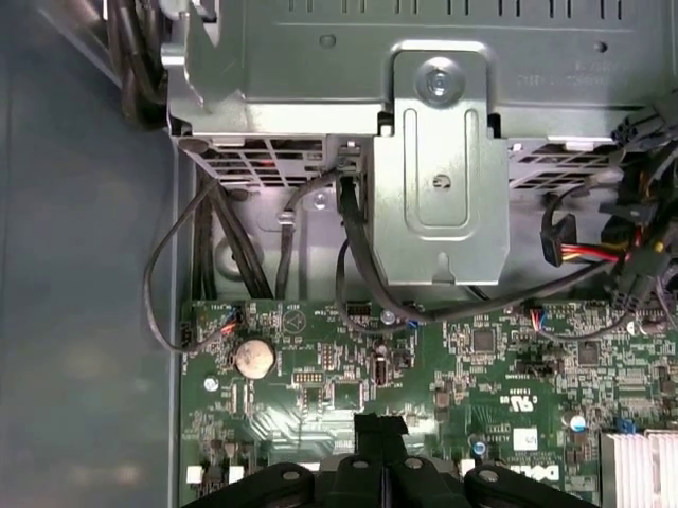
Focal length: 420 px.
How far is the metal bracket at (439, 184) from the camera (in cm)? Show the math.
True span ≈ 8.2 cm
Opposite edges: (439, 52), (439, 282)
Apparent span = 282 − 52 = 230 px
Depth = focal length × true span / apparent span = 420 × 8.2 / 230 = 15.0 cm
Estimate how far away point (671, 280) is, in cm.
23.2
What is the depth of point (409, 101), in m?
0.15
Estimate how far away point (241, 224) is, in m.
0.24
